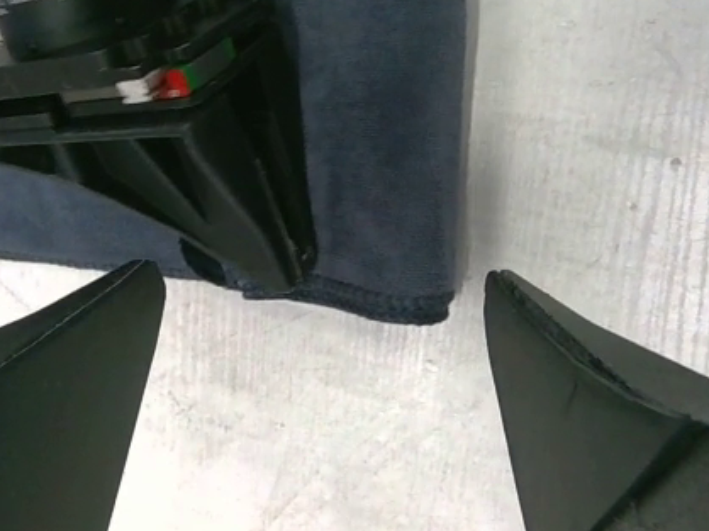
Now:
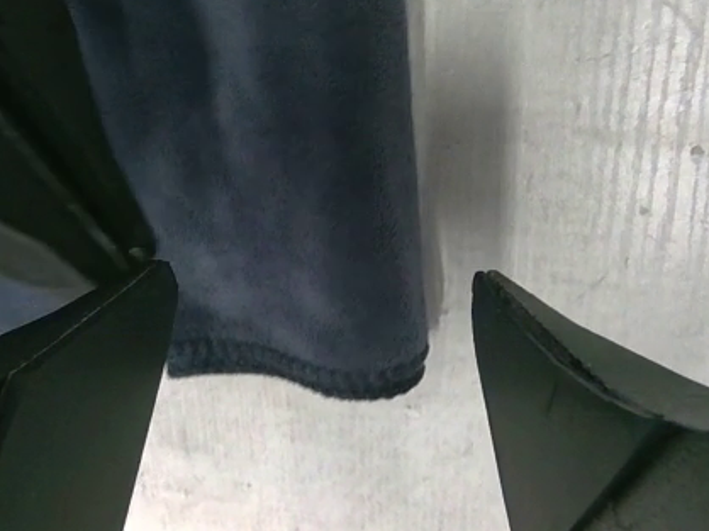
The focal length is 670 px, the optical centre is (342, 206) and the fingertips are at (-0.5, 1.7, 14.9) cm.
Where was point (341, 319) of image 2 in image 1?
[390, 250]
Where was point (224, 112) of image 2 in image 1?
[323, 91]
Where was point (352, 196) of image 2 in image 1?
[413, 152]
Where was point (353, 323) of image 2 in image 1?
[399, 254]
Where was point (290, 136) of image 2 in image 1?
[372, 106]
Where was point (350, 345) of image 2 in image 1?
[394, 272]
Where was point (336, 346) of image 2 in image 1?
[383, 272]
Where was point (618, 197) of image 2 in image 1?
[613, 193]
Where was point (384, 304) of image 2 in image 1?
[424, 242]
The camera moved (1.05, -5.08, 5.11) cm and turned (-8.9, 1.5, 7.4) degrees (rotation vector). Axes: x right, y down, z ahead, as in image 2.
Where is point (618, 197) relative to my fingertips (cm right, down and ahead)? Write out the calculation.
In image 1: (613, 193)
Lens distortion: small
Corrected for the turn = (613, 193) rotated by (8.9, -1.5, -7.4) degrees = (587, 54)
Parallax in y = 54 - 197 = -143 px
Pixels from centre = 54 - 206 = -152 px
Depth = (focal length * move down - pixels from centre * move ahead) / parallax = (670 * (-5.08) - (-152) * 5.11) / (-143) = (-3403.6 - (-776.72)) / (-143) = -2626.88 / (-143) = 18.4 cm
Right of the camera = (x - centre x) * depth / focal length = (618 - 342) * 18.4 / 670 = 7.6 cm
Down from the camera = (y - centre y) * depth / focal length = (197 - 206) * 18.4 / 670 = -0.2 cm
Offset = (right, down, depth) - fingertips = (7.6, -0.2, 18.4) - (-0.5, 1.7, 14.9) = (8.1, -1.9, 3.5) cm
Between the fingers? no
